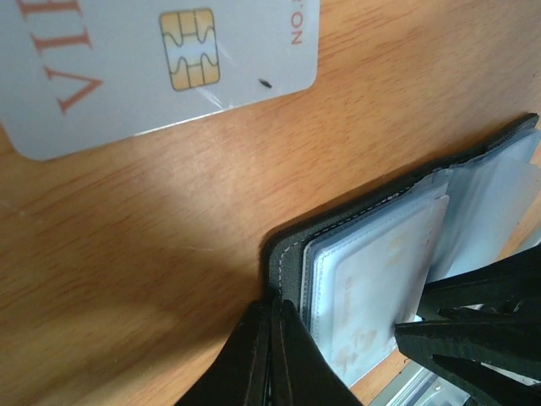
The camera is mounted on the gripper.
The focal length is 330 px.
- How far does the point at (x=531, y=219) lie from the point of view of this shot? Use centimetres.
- Roughly 27.7 centimetres from the viewpoint.
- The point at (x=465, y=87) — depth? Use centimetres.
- Roughly 10.9 centimetres.
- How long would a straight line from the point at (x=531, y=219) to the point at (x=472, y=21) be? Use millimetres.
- Around 255 millimetres, point to point.
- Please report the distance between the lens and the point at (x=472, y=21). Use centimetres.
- Approximately 9.4 centimetres.
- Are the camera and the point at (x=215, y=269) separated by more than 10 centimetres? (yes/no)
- No.
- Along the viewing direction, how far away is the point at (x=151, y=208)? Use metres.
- I'd say 0.061 metres.
